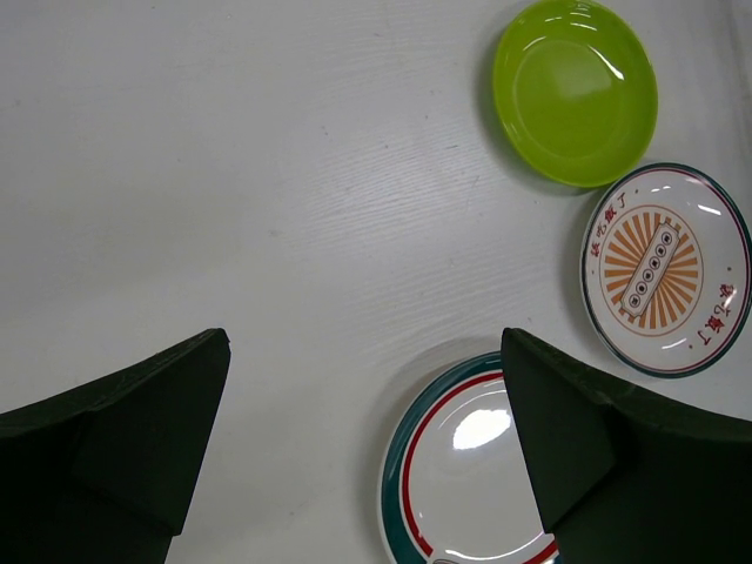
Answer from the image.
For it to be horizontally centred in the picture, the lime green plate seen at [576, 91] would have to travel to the left.
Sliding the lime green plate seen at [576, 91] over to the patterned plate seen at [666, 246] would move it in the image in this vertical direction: down.
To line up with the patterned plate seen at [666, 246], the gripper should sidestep right.
